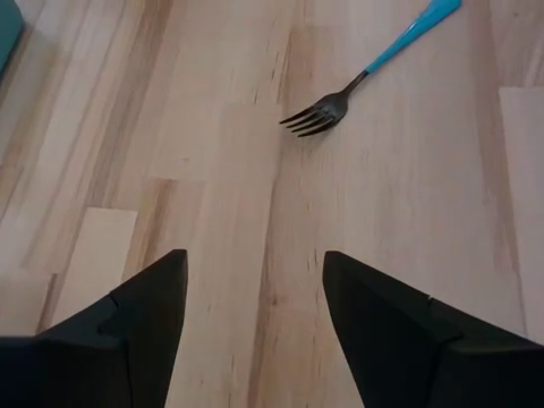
If a scanner read this picture from top to bottom, which of the fork at pixel (324, 113) or the light blue handle at pixel (415, 32) would get scanned first?

The light blue handle

Which direction, left or right, would you tug the light blue handle at pixel (415, 32) to get it nearer the middle of the image?

Left

If I tell someone standing where the camera is to look left of the fork at pixel (324, 113) to find the light blue handle at pixel (415, 32), is that correct advice?

No

If this image were a map with north pointing up, which of the light blue handle at pixel (415, 32) or the fork at pixel (324, 113) would lie further north?

The light blue handle

